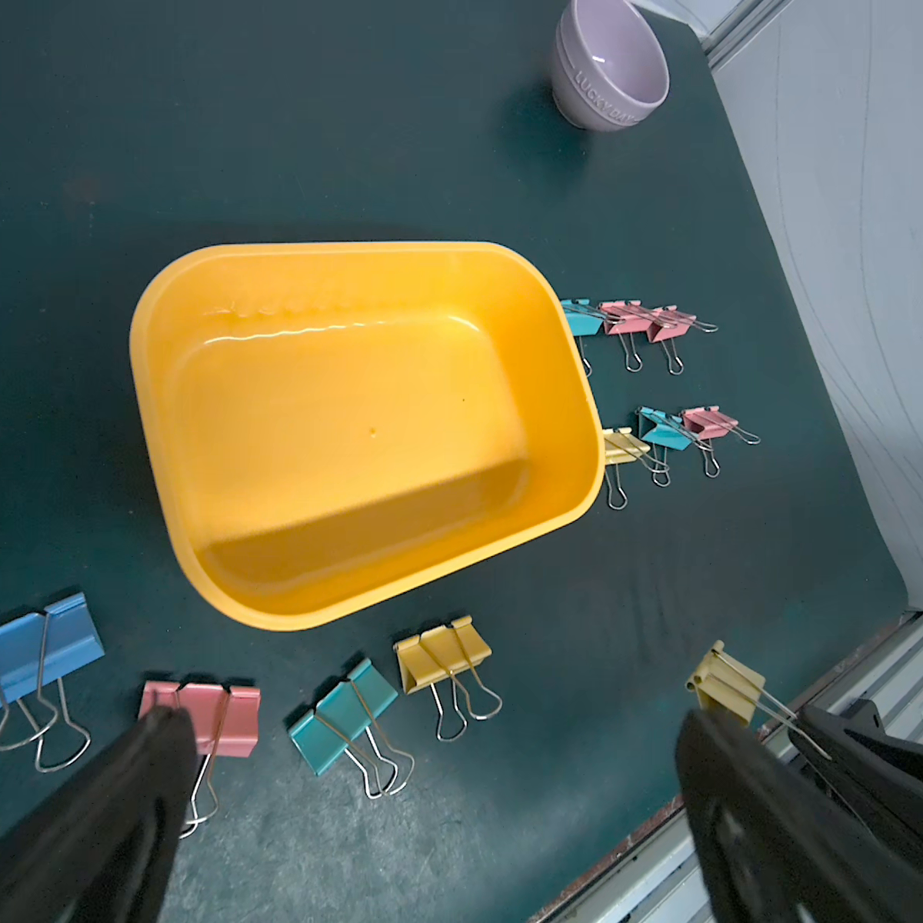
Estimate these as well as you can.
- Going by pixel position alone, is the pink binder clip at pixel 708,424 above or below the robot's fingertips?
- Above.
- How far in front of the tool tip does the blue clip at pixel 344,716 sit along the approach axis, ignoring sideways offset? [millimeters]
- 118 mm.
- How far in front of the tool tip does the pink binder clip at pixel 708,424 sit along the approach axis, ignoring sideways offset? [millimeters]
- 360 mm.
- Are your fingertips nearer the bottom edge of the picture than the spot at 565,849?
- No.
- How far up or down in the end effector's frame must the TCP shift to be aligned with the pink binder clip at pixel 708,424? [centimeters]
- Down 10.5 cm.
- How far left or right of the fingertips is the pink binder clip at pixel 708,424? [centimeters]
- Right 24.4 cm.
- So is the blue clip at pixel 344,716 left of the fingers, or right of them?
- Left.
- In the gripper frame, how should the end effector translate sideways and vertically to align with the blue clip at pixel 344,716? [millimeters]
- Left 48 mm / down 149 mm.
